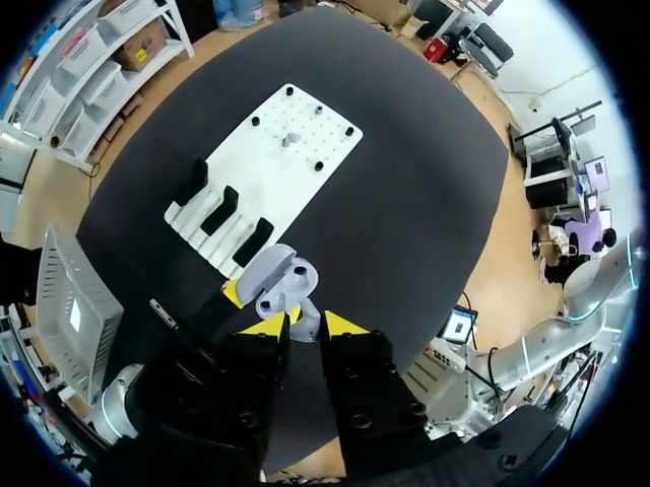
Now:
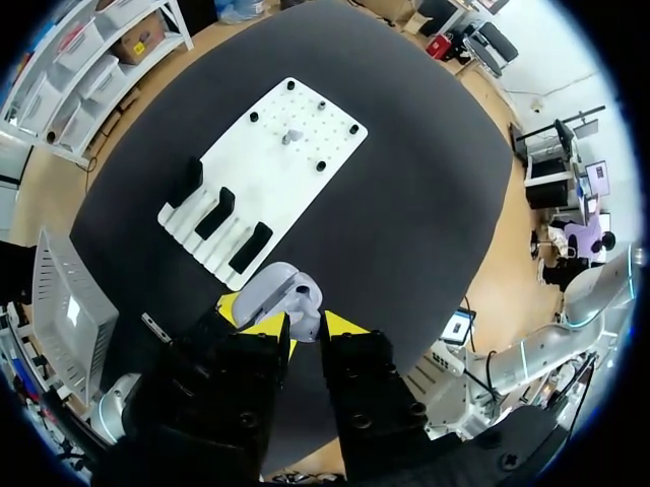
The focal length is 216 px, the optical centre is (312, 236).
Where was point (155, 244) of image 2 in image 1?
[162, 241]
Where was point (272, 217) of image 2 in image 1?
[273, 214]
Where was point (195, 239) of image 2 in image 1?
[200, 236]
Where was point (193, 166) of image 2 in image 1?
[198, 168]
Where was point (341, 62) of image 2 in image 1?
[337, 68]
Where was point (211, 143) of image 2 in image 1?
[215, 146]
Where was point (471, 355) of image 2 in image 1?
[473, 352]
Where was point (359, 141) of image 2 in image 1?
[354, 142]
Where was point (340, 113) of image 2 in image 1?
[336, 116]
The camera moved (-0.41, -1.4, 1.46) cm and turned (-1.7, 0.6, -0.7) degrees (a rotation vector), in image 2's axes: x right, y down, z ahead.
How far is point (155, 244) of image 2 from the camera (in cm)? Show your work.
Match in image 1: (162, 241)
Lens distortion: too large to triangulate
Depth by eye ≈ 25.0 cm
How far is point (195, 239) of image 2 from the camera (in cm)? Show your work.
Match in image 1: (200, 236)
Lens distortion: too large to triangulate
Depth by eye ≈ 25.3 cm
